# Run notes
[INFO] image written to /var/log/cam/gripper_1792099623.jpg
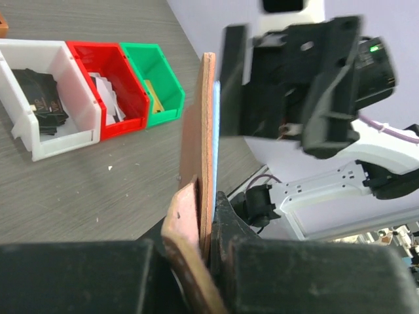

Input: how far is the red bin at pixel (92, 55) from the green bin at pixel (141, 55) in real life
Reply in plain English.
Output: The actual distance between the green bin at pixel (141, 55) and the red bin at pixel (92, 55) is close to 5.0 in.
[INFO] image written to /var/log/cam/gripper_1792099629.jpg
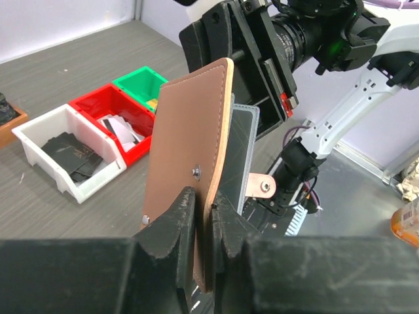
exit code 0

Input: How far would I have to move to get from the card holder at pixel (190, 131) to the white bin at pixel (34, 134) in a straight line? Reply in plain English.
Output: The direct distance between the card holder at pixel (190, 131) and the white bin at pixel (34, 134) works out to 20.8 in.
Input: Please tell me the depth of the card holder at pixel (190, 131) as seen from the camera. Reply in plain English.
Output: The estimated depth of the card holder at pixel (190, 131) from the camera is 5.8 in.
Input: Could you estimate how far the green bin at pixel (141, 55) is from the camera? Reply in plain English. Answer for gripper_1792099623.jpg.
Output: The depth at the green bin at pixel (141, 55) is 26.0 in.
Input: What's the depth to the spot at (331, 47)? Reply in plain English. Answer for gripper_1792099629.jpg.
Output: The image puts the spot at (331, 47) at a depth of 11.4 in.
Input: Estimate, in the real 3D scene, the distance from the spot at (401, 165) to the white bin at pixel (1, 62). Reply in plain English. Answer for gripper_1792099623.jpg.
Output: As the crow flies, the spot at (401, 165) to the white bin at pixel (1, 62) is 24.9 in.
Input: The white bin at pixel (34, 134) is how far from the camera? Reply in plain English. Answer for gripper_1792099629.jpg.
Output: The white bin at pixel (34, 134) has a depth from the camera of 21.8 in.
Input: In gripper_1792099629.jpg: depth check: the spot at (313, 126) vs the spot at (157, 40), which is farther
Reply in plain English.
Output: Of the spot at (313, 126) and the spot at (157, 40), the one farther from the camera is the spot at (157, 40).
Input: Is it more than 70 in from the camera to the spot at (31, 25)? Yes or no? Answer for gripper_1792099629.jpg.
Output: no
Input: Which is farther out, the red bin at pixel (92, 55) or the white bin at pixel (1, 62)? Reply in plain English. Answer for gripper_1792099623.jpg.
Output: In terms of distance to the camera, between the red bin at pixel (92, 55) and the white bin at pixel (1, 62) the larger belongs to the red bin.
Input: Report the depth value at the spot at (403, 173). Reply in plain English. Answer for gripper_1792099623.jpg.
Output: The distance from the camera to the spot at (403, 173) is 18.9 in.
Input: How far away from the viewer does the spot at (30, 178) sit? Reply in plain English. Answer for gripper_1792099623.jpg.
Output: Relative to the camera, the spot at (30, 178) sits at a depth of 17.2 in.
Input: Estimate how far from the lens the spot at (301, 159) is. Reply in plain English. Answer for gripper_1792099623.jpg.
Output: The distance from the camera to the spot at (301, 159) comes out to 35.9 in.
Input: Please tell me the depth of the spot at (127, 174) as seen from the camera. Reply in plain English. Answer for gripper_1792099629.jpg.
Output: The distance between the lens and the spot at (127, 174) is 24.3 in.
